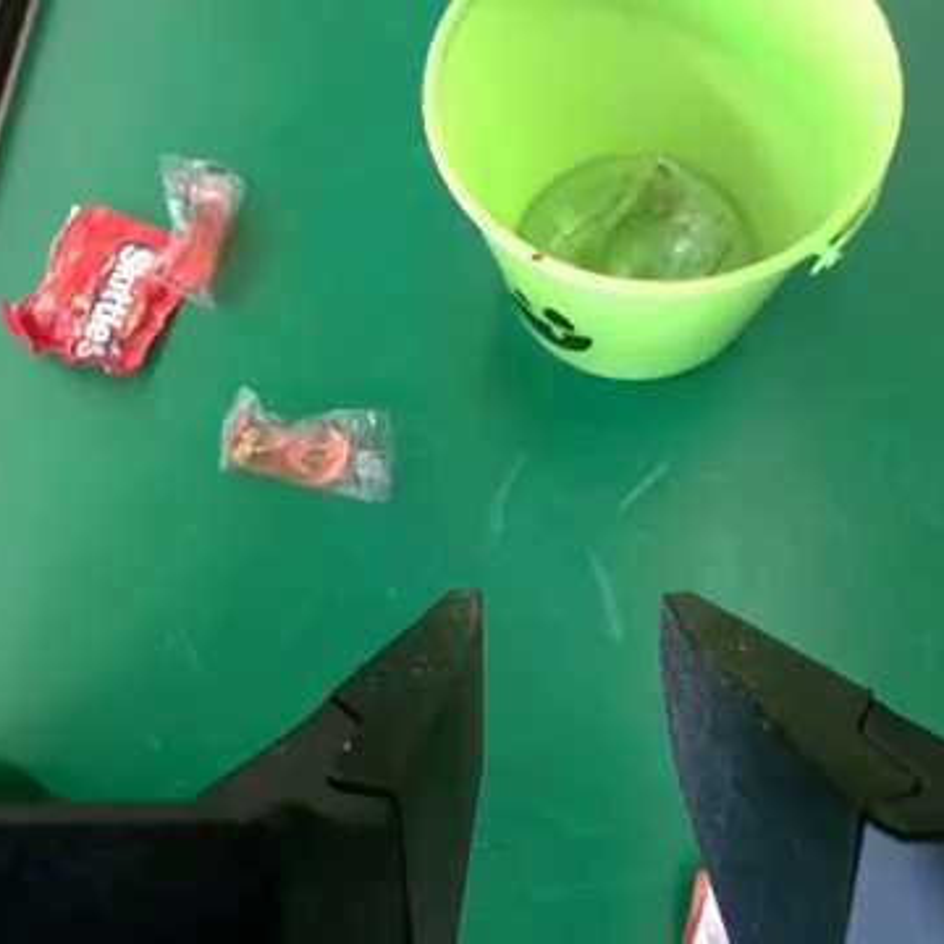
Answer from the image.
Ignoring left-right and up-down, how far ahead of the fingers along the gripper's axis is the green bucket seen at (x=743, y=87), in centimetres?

~26.6 centimetres

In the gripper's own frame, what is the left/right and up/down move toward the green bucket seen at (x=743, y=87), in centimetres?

8.5 centimetres to the right, 8.7 centimetres up

